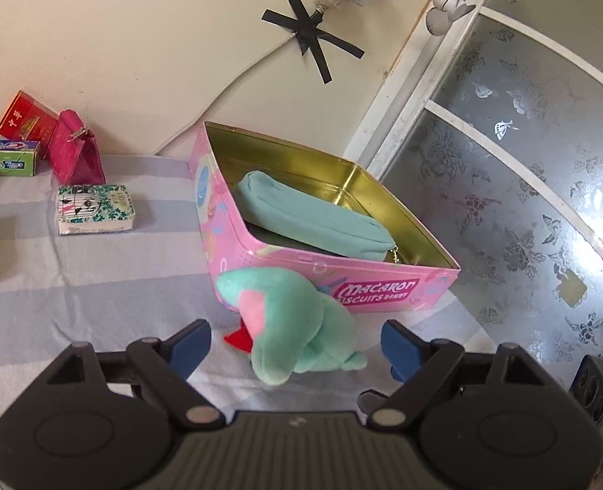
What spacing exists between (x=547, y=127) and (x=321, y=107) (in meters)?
0.45

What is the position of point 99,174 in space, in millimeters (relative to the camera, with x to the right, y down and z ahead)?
(-218, -77, 286)

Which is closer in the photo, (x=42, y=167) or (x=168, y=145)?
(x=42, y=167)

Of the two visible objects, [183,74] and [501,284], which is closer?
[183,74]

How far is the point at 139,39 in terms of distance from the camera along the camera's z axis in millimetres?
289

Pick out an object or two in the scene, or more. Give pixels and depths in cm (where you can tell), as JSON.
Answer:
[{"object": "pink tin", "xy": [388, 292], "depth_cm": 31.9}, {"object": "light blue pouch", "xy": [316, 220]}, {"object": "striped cloth", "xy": [92, 283], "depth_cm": 20.1}, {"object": "red pack", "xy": [25, 118]}, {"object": "patterned box", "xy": [94, 209], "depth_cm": 23.2}, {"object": "magenta purse", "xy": [76, 148], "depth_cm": 24.7}]

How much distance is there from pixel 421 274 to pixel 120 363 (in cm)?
30.5

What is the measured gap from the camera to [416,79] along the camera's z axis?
0.58 m

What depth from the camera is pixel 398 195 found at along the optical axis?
67.7cm

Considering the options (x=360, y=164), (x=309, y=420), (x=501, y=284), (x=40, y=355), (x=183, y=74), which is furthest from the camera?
(x=360, y=164)

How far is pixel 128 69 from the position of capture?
0.31m

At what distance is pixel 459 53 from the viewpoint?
522 millimetres

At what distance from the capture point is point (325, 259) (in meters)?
0.25

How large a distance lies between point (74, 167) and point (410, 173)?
0.62 metres

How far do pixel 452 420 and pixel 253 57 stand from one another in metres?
0.48

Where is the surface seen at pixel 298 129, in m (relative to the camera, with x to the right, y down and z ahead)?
(-0.005, -0.217, 0.566)

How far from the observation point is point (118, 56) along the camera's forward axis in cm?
28.7

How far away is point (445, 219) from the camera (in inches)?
23.71
